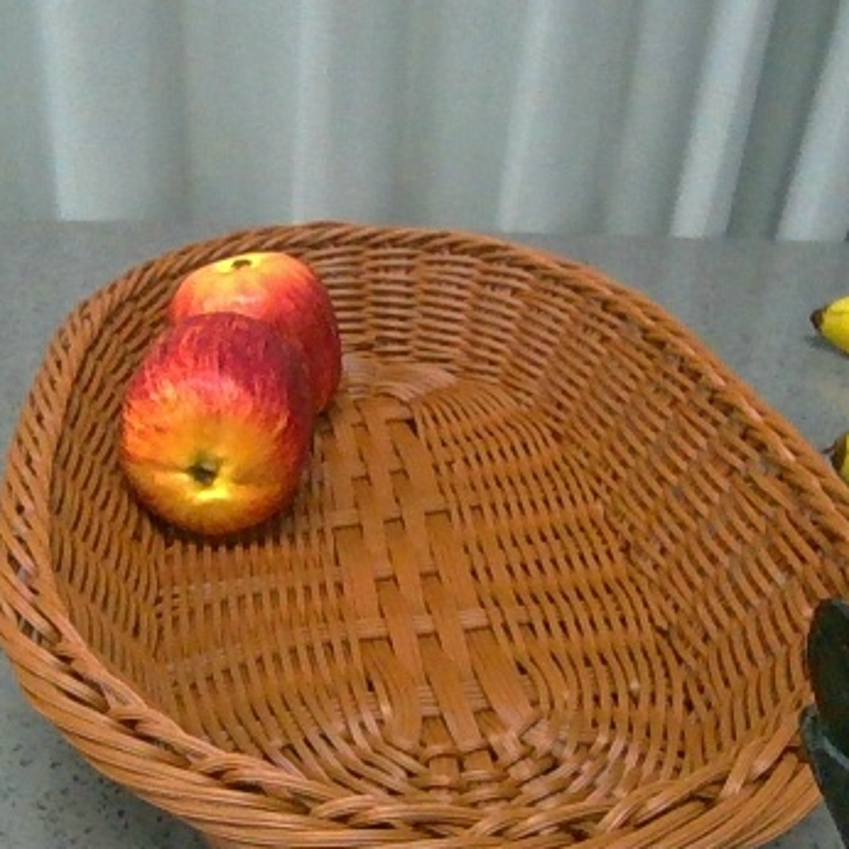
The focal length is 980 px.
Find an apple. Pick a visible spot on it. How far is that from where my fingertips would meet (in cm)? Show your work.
Where the fingertips would meet: at (380, 618), depth ~ 10.2 cm
Apple: at (214, 408), depth ~ 30.8 cm
Forward = object depth - fingertip depth = 30.8 - 10.2 = 20.6 cm
Right of the fingertips ~ -3.4 cm
Down from the fingertips ~ -2.2 cm
Distance = sqrt(forward**2 + right**2 + down**2) = sqrt(20.6**2 + (-3.4)**2 + (-2.2)**2) = 21.0 cm
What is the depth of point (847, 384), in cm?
48.0
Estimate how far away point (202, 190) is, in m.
0.701
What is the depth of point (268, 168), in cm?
66.8
